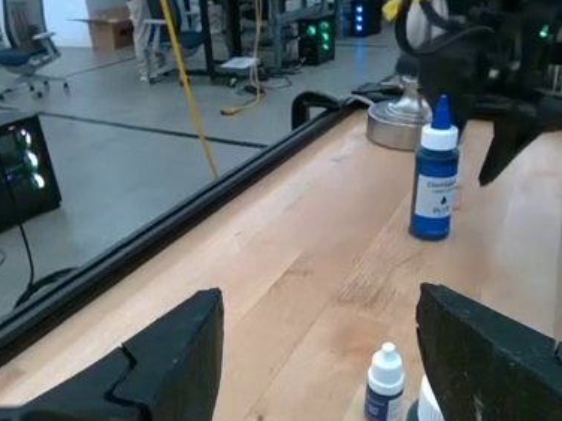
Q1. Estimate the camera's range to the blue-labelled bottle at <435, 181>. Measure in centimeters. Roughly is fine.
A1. 39 centimeters

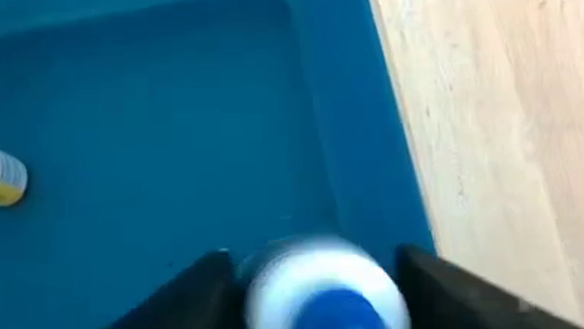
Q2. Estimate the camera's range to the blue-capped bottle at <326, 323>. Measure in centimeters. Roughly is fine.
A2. 8 centimeters

